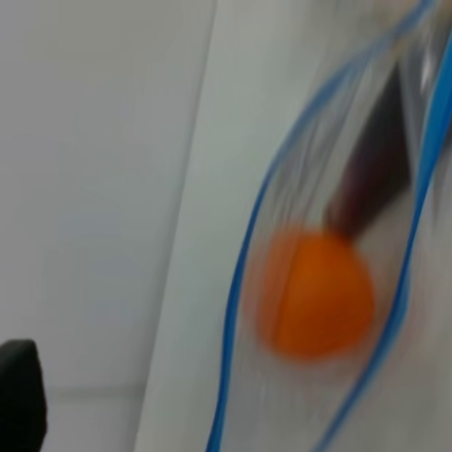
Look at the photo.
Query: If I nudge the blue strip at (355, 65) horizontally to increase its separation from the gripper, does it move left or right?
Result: right
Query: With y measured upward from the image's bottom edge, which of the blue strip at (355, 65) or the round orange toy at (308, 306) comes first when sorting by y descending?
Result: the blue strip
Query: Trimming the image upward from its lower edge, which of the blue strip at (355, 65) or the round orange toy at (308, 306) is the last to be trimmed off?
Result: the blue strip
